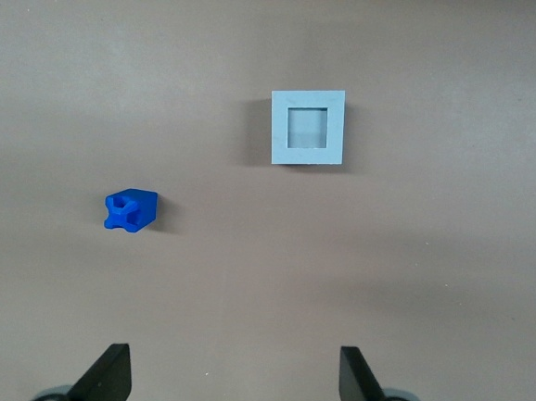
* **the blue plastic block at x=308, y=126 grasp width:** 3.6 inches
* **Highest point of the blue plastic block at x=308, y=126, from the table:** 3.1 inches
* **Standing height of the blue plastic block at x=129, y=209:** 3.3 inches
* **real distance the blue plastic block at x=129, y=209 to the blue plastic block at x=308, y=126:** 10.3 inches
